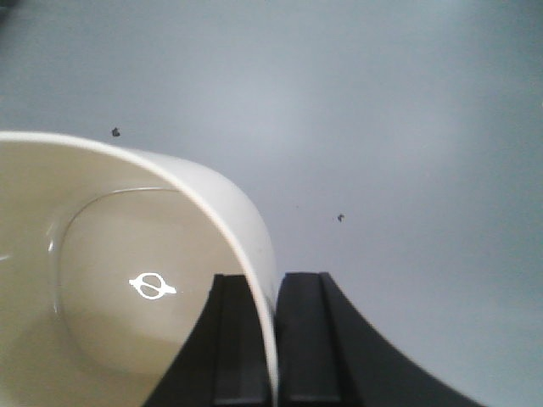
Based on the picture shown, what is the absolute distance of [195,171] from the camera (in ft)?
0.398

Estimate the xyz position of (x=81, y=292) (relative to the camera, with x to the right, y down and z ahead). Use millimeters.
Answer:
(-73, 39, 162)

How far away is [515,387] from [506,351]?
0.124 m

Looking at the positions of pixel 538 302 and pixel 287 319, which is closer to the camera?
pixel 287 319

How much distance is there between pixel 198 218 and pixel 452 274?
993mm

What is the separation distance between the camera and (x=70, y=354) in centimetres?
16.1

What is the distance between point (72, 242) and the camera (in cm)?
15.8

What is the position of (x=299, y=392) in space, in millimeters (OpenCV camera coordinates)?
(5, 34, 72)

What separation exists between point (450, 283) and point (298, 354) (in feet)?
3.588

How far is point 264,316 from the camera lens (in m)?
0.088

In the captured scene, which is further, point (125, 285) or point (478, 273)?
point (478, 273)

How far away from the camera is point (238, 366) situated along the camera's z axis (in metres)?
0.076

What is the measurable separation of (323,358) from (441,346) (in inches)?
66.39

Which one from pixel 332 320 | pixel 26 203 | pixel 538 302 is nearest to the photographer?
pixel 332 320

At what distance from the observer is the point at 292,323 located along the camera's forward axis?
0.088 m

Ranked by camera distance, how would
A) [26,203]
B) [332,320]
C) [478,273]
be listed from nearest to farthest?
[332,320], [26,203], [478,273]

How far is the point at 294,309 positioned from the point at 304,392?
2.2 centimetres

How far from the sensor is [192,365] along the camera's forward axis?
76 mm

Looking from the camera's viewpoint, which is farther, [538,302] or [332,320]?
[538,302]

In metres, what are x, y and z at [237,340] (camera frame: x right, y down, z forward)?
(-0.007, 0.030, 0.084)

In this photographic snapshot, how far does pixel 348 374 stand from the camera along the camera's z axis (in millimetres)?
70

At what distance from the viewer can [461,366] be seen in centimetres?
151.3

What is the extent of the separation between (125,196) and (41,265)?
4.0 cm
